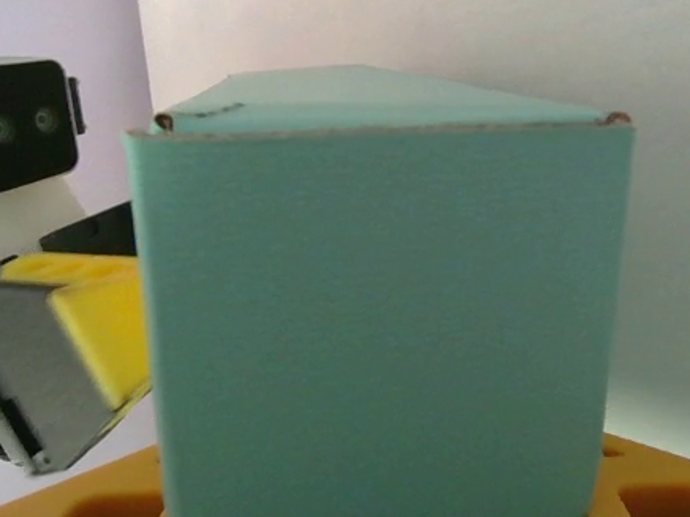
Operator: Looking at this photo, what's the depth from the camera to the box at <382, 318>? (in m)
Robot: The depth is 0.056m.
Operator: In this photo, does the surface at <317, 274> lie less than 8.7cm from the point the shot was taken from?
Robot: Yes.
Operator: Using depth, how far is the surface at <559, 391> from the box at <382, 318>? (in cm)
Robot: About 1.9cm, straight-line.
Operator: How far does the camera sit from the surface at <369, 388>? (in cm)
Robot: Estimated at 5.8cm.
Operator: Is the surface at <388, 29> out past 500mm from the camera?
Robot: No.
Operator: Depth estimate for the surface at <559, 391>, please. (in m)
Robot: Roughly 0.060m.
